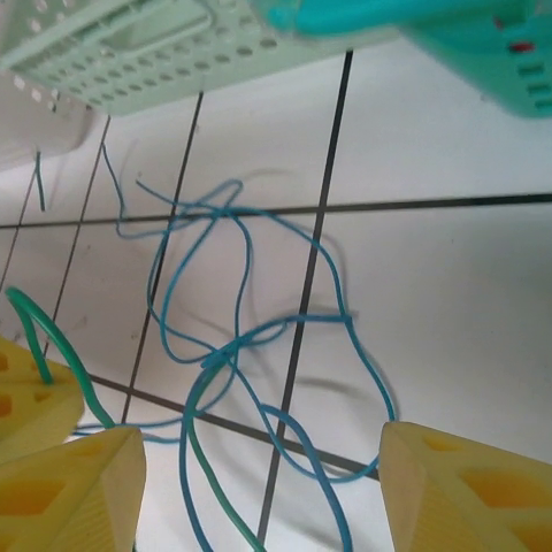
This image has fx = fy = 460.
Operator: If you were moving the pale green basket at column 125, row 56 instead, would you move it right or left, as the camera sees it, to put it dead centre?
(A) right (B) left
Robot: (A)
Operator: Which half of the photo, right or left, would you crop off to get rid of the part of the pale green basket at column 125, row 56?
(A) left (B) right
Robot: (A)
